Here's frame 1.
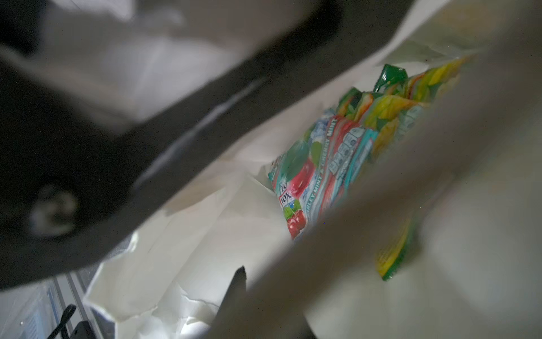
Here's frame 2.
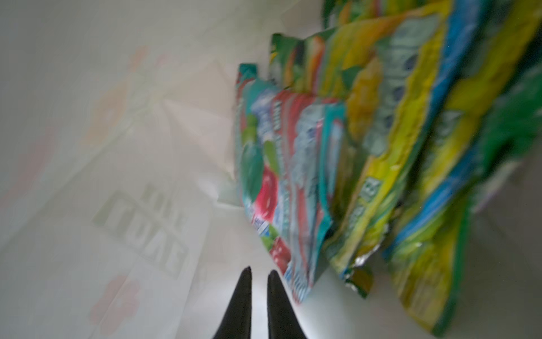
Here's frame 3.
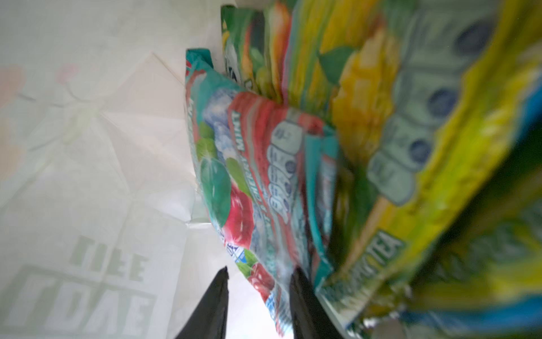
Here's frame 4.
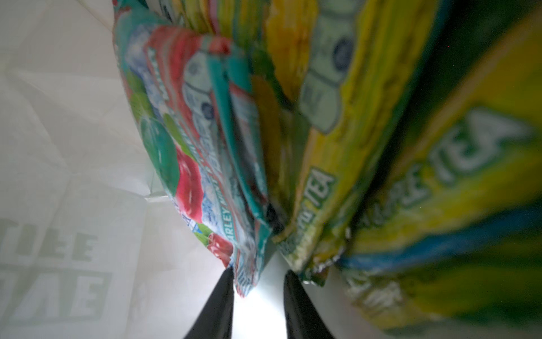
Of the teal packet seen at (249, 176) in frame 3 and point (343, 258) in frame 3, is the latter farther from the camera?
No

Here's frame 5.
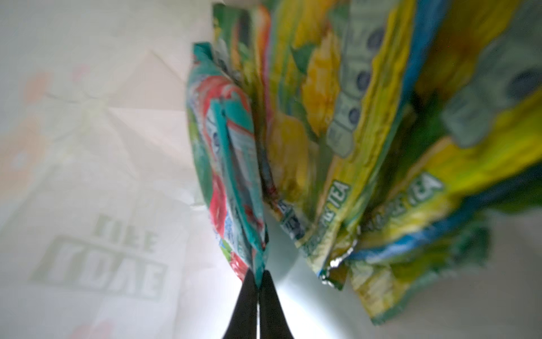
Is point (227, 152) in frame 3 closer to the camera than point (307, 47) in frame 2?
Yes

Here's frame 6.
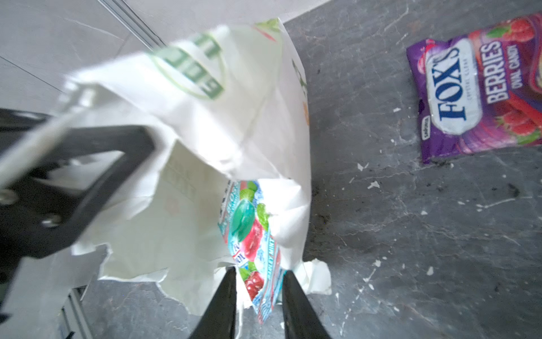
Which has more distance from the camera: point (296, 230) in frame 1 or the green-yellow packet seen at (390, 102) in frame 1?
Point (296, 230) in frame 1

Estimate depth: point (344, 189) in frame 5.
7.6 cm

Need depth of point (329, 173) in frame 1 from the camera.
17.3 cm

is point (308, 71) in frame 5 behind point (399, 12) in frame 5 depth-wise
Yes

